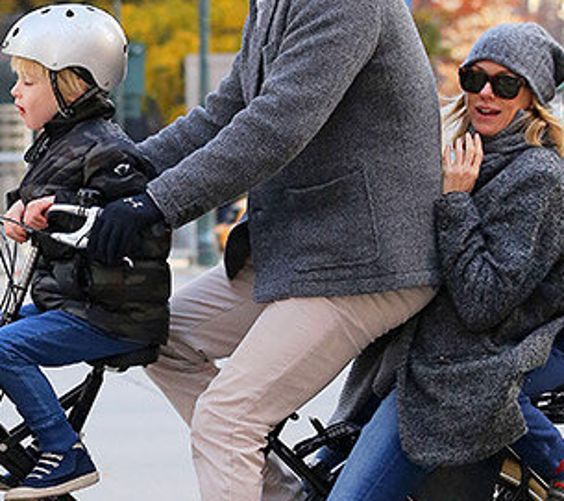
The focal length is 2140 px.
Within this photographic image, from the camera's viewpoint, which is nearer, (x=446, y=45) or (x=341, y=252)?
(x=341, y=252)

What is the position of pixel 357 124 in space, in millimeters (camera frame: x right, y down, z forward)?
(160, -266, 4553)

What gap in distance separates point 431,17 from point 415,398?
54583 mm

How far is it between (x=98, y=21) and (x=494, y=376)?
1.16 metres

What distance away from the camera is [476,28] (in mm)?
66228

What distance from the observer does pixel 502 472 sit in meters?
4.95

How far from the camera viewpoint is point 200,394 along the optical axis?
494 centimetres

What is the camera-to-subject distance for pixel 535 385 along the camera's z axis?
4.84m

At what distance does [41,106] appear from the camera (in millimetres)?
4633

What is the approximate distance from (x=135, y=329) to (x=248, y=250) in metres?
0.35

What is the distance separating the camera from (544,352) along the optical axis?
15.4 ft

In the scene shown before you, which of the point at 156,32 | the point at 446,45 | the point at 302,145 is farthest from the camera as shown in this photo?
the point at 446,45

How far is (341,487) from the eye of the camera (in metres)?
4.75

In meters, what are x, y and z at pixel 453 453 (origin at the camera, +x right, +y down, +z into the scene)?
(0.37, 0.44, 4.67)

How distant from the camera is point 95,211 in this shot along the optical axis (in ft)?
14.5

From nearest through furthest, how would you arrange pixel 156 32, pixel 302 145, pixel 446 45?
pixel 302 145
pixel 156 32
pixel 446 45

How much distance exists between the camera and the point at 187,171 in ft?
14.5

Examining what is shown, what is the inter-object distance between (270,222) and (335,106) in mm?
335

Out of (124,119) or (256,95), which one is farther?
(124,119)

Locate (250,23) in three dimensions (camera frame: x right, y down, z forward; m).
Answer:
(-0.07, -0.50, 4.74)

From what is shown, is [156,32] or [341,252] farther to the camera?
[156,32]

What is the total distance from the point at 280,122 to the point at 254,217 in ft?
1.16

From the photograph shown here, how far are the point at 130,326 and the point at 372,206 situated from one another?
0.58 meters
